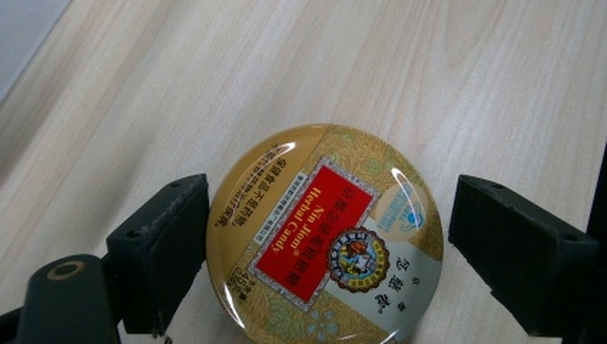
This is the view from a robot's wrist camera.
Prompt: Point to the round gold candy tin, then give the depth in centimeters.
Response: x=322, y=237, 9.1 cm

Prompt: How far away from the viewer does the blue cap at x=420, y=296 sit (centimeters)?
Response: I'd need a view that shows the blue cap, and this one doesn't.

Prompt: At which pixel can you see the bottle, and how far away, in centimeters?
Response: This image doesn't seem to have a bottle in it.

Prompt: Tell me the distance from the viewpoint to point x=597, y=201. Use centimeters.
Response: 12.1 cm

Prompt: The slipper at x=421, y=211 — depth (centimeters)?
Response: I don't see any slipper in this image.

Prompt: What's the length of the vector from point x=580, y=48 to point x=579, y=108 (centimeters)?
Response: 2.8 cm

